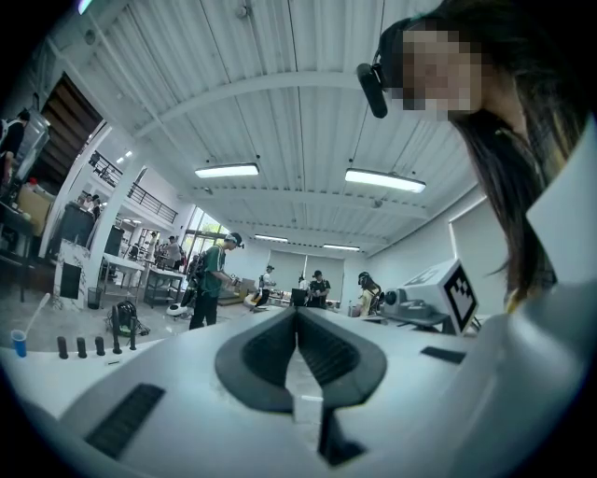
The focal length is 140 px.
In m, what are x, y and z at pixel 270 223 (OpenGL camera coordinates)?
(-0.844, 0.418, -4.301)

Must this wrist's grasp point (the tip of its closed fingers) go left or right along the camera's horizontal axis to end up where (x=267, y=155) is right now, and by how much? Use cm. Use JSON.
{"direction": "left", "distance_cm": 46.1}

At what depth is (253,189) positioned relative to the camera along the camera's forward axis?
2771mm

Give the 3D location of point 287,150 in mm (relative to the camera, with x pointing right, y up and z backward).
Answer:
(-134, 1228, -1810)

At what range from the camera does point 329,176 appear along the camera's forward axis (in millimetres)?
2171

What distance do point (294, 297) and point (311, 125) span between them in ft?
11.164

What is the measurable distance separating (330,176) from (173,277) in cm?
378.8

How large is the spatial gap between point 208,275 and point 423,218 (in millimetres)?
3769

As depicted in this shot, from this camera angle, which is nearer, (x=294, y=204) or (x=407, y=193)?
(x=407, y=193)

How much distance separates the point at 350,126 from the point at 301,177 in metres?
1.155

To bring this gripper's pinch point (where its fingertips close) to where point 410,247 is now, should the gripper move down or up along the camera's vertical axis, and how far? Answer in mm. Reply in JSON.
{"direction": "down", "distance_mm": 218}

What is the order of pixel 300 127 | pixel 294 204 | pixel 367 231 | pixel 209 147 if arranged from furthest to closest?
pixel 367 231, pixel 294 204, pixel 209 147, pixel 300 127

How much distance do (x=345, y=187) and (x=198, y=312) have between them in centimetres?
291.4

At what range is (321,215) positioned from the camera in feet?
10.942

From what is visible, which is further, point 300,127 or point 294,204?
point 294,204

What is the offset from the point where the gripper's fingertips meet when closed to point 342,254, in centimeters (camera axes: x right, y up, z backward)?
(159.3, -55.8, -466.0)

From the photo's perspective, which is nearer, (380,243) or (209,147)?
(209,147)

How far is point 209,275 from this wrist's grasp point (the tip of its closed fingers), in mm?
1855

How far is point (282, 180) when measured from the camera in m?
2.451

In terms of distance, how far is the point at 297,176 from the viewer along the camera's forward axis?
7.568 ft

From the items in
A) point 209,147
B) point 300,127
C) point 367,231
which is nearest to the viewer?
point 300,127

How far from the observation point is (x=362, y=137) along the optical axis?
1422 mm

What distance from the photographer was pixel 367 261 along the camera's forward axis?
4.621 metres

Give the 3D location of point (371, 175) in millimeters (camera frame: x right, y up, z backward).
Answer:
(918, 753, -1533)

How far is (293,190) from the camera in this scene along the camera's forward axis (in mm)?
2672

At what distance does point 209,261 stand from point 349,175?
2.042 metres

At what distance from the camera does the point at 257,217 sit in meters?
4.040
